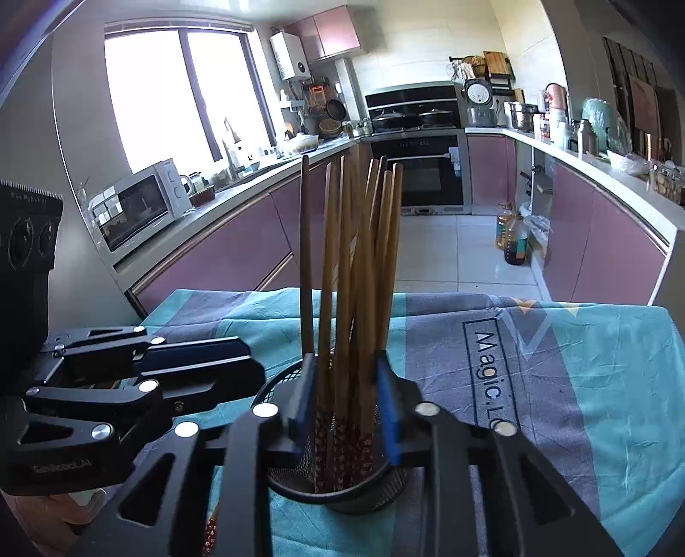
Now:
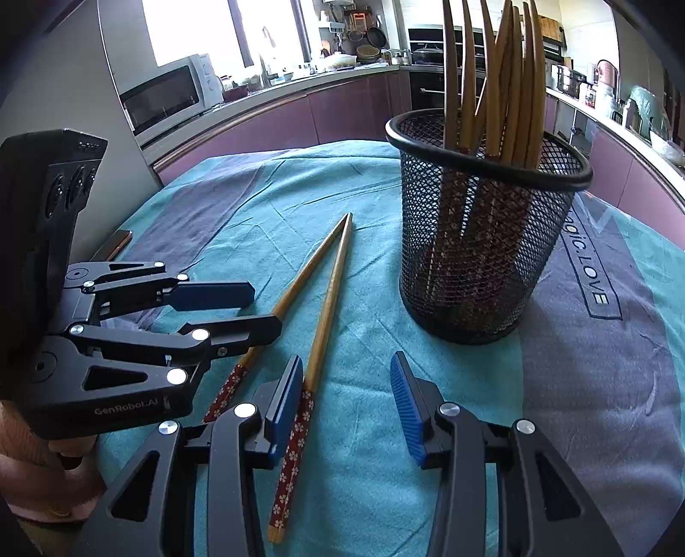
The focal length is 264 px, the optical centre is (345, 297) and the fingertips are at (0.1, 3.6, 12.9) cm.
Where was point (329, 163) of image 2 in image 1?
[266, 330]
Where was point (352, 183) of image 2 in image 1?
[282, 354]
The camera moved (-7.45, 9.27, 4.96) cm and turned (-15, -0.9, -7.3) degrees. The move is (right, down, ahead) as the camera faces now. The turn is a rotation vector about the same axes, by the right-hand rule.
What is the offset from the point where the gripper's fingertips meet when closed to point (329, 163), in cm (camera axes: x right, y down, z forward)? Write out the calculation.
In image 1: (266, 330)
Lens distortion: too large to triangulate
Depth by eye ≈ 26.7 cm
Right of the camera ≈ -1.8 cm
Down from the camera ≈ -14.8 cm
Offset = (right, down, depth) − fingertips = (-1.8, -14.8, 26.7) − (0.1, 3.6, 12.9) = (-1.9, -18.4, 13.8) cm
Between the fingers? no
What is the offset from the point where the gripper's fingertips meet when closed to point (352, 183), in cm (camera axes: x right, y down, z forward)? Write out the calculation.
In image 1: (282, 354)
Lens distortion: too large to triangulate
Depth by eye ≈ 24.6 cm
Right of the camera ≈ 0.7 cm
Down from the camera ≈ -11.4 cm
Offset = (right, down, depth) − fingertips = (0.7, -11.4, 24.6) − (0.1, 3.6, 12.9) = (0.6, -15.0, 11.7) cm
Between the fingers? no
